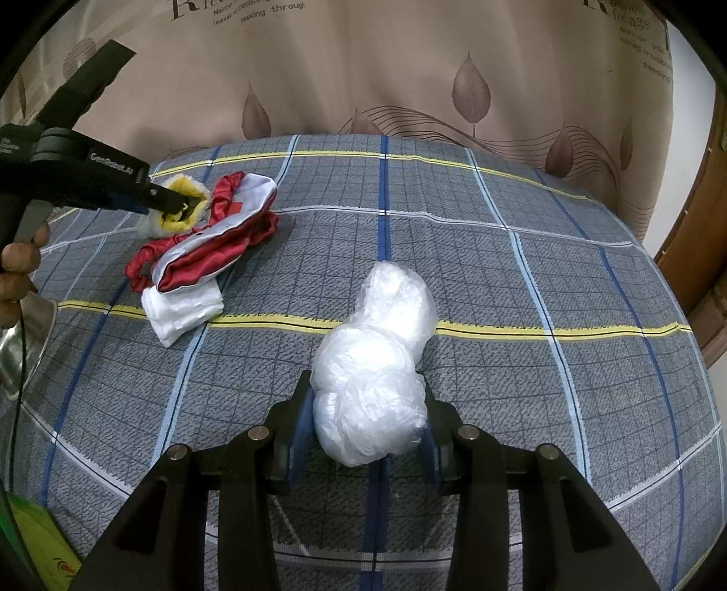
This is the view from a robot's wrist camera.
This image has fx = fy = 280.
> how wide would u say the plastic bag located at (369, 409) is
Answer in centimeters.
3.7 cm
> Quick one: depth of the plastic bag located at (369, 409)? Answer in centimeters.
8.4 cm
